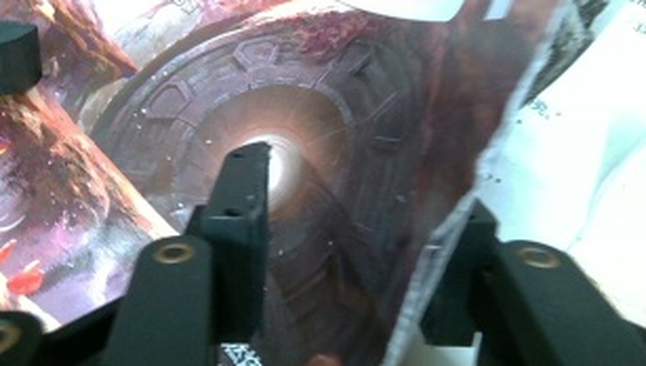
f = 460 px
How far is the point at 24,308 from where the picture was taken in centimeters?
11.8 centimetres.
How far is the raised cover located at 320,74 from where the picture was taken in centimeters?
12.5 centimetres.
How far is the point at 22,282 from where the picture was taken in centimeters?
11.9 centimetres.
